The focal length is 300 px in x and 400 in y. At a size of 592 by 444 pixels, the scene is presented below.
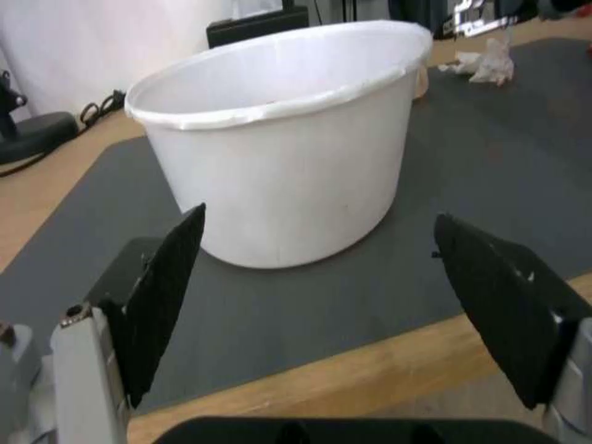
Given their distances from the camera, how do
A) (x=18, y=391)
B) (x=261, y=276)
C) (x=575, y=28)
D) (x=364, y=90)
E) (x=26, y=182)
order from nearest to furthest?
(x=18, y=391) → (x=364, y=90) → (x=261, y=276) → (x=26, y=182) → (x=575, y=28)

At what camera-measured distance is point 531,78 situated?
0.394m

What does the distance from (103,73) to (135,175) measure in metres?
0.449

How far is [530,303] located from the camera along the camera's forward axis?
7.6cm

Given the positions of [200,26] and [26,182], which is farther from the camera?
[200,26]

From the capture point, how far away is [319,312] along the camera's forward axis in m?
0.176

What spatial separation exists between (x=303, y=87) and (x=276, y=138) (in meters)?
0.197

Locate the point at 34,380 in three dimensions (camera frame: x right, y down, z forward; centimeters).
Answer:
(-6.3, 2.8, 7.2)

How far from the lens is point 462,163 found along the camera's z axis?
0.268 metres

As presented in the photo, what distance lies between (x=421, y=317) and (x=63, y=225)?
0.324 meters

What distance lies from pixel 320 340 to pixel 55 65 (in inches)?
30.87

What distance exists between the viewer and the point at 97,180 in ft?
1.189

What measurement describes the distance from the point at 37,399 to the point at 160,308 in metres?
0.031

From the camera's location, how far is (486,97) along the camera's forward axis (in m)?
0.368

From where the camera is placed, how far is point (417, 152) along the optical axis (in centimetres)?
29.4

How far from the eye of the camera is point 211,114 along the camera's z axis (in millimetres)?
144

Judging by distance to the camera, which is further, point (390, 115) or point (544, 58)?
point (544, 58)

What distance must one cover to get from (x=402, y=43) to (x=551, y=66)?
328 mm

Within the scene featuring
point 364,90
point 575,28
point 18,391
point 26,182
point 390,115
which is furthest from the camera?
point 575,28

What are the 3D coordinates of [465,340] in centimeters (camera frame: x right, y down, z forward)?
(8.7, 4.4, 15.2)

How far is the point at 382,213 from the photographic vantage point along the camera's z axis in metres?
0.219

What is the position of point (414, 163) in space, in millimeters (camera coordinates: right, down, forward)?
(111, -43, 281)
